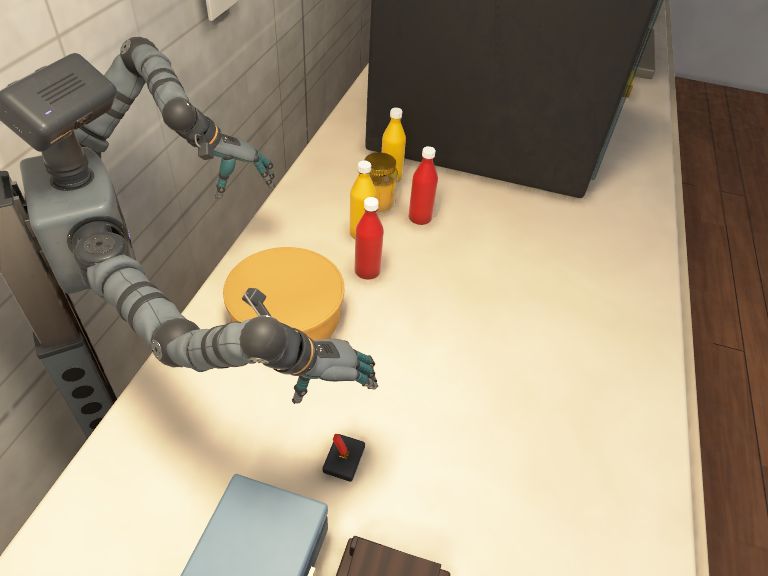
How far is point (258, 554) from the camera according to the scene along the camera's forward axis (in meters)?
0.909

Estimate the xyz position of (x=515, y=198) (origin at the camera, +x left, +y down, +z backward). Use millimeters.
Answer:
(-383, -261, -1734)

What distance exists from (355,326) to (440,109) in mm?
708

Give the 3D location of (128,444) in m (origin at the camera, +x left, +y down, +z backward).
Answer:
(0.485, 0.297, -1.129)

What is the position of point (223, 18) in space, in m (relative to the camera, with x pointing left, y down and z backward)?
(0.585, -0.982, -2.169)

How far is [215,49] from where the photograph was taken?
217.1cm

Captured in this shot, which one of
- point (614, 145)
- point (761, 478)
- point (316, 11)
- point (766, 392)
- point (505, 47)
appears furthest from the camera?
point (316, 11)

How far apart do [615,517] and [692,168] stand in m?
3.097

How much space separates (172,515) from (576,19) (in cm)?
137.7

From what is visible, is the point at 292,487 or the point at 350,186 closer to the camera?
the point at 292,487

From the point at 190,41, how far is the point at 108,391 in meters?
1.191

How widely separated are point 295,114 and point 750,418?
2474mm

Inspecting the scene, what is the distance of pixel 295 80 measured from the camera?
115.96 inches

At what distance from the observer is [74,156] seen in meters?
1.117

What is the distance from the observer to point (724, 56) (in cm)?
423.7

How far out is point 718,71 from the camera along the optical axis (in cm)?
431.5

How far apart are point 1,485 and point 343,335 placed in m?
1.140

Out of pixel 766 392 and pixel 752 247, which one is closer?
pixel 766 392

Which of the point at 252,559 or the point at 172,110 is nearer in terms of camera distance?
the point at 252,559

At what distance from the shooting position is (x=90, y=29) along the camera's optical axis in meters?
1.564

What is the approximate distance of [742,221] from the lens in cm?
325.1

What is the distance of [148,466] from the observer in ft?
3.614

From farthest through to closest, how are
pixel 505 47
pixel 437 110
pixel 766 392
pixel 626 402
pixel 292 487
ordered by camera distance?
pixel 766 392 > pixel 437 110 > pixel 505 47 > pixel 626 402 > pixel 292 487
